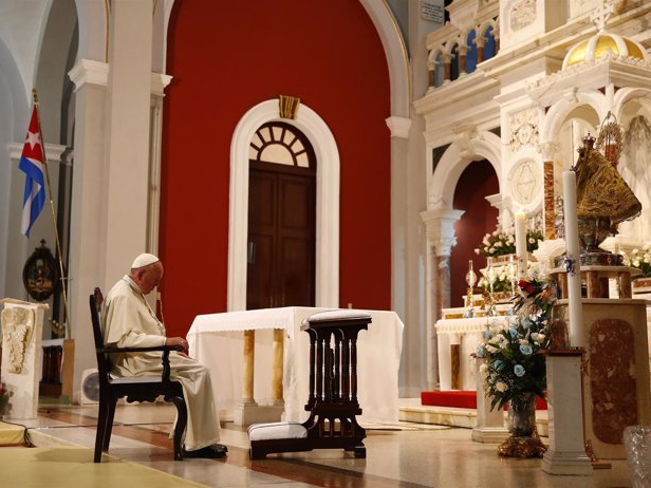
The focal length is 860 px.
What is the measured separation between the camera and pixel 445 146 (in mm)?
12309

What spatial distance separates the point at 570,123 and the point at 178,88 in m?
4.91

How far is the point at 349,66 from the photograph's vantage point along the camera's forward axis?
12450 millimetres

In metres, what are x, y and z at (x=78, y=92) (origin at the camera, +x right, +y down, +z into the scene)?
(-3.03, -1.86, 10.45)

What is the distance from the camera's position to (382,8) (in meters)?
12.7

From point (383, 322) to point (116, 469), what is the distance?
8.75 feet

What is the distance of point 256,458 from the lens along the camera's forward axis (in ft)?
15.9

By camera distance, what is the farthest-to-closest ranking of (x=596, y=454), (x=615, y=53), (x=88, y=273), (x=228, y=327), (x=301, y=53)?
(x=301, y=53) → (x=88, y=273) → (x=615, y=53) → (x=228, y=327) → (x=596, y=454)

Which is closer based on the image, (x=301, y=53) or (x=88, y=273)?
(x=88, y=273)

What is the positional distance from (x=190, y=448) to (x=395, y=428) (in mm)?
2544

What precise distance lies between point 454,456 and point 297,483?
1.36 metres

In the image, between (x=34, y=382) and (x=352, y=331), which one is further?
(x=34, y=382)

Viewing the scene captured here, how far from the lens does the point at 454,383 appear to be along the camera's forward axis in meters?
8.92

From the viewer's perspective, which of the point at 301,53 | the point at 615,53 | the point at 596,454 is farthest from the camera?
the point at 301,53

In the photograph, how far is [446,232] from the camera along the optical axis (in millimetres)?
12262

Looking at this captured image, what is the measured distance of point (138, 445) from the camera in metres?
5.51

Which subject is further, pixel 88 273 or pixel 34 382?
pixel 88 273

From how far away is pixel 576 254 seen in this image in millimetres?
4370

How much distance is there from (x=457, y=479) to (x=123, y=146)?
7126 mm

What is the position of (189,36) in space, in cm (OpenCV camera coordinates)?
(-177, -270, 1111)

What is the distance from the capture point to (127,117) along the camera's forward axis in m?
10.1

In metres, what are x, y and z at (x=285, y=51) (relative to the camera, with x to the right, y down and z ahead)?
(-0.55, -2.68, 11.86)

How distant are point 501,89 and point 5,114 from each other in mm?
8365
